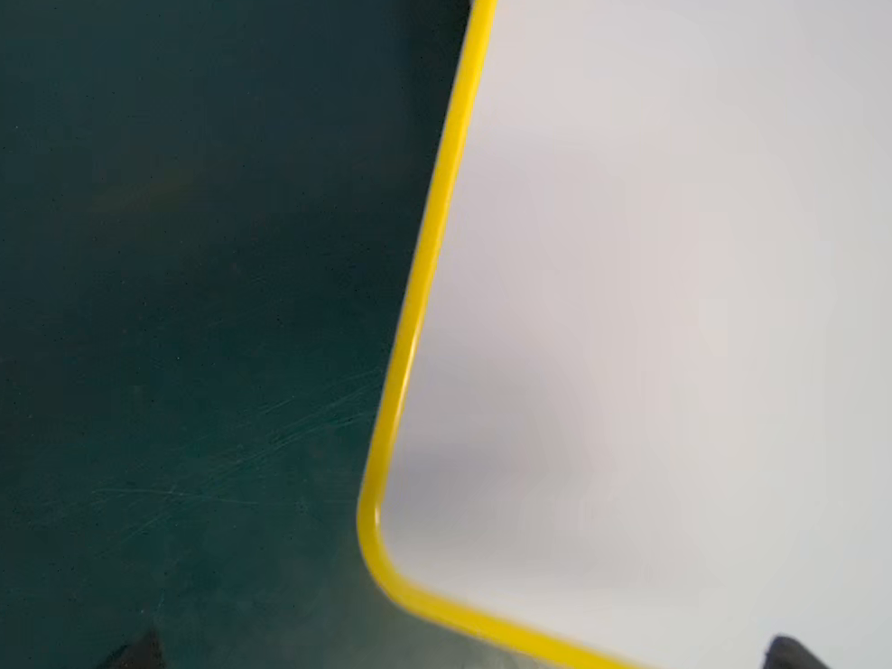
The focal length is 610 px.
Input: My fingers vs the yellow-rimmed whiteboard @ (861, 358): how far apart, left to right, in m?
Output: right 0.100 m
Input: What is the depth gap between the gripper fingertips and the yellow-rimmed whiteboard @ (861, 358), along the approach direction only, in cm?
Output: approximately 6.5 cm
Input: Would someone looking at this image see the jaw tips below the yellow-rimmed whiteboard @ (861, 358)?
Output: yes
